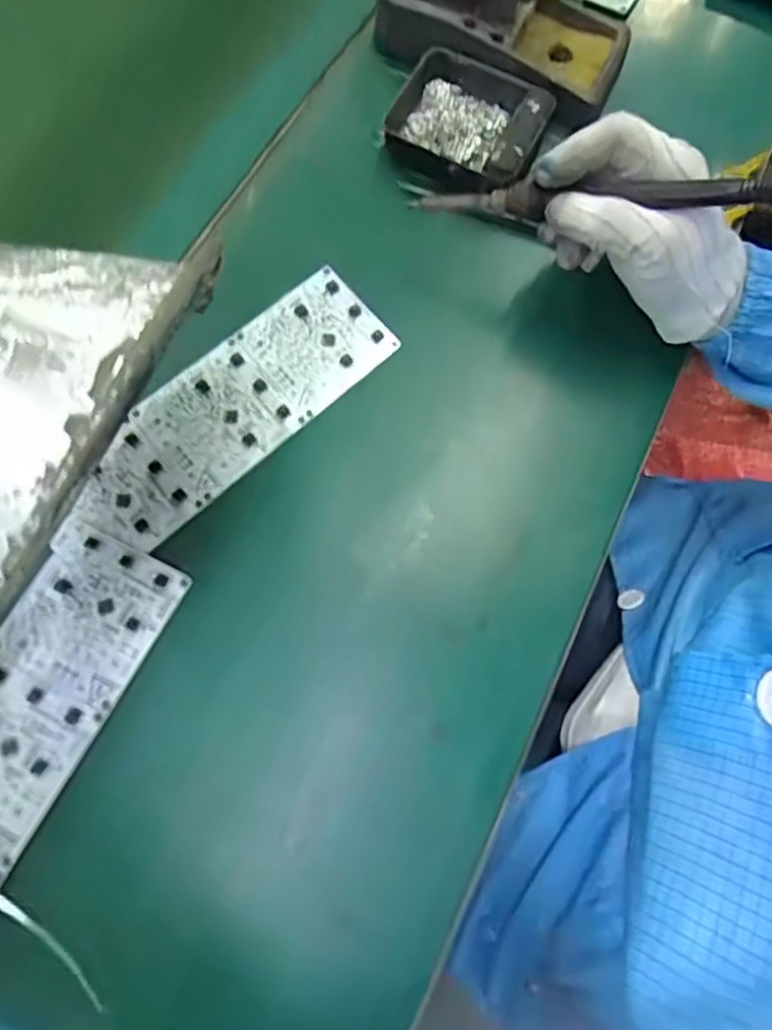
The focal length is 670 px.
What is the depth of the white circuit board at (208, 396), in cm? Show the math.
Endpoints: (61, 544), (360, 299)
Real size ≈ 21.7 cm
Apparent size = sqrt((360 - 61)^2 + (544 - 299)^2) = 387 px
Distance = focal length * real size / apparent size = 670 * 21.7 / 387 = 37.6 cm
